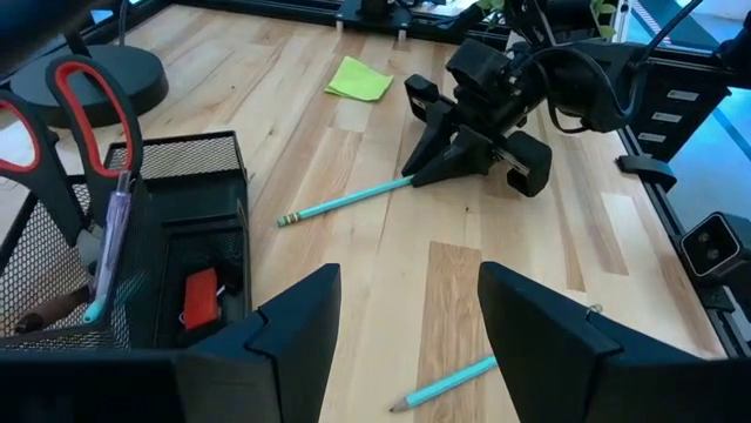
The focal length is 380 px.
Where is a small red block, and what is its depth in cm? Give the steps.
Pixel: (202, 293)
Endpoints: (184, 299), (216, 299)
Apparent size = 216 - 184 = 32 px
Real size ≈ 2.2 cm
Depth = focal length * real size / apparent size = 380 * 2.2 / 32 = 26.1 cm
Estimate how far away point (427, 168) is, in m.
0.388
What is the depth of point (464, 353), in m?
0.272
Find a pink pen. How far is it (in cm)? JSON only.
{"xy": [112, 246], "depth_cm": 19.4}
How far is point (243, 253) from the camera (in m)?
0.273
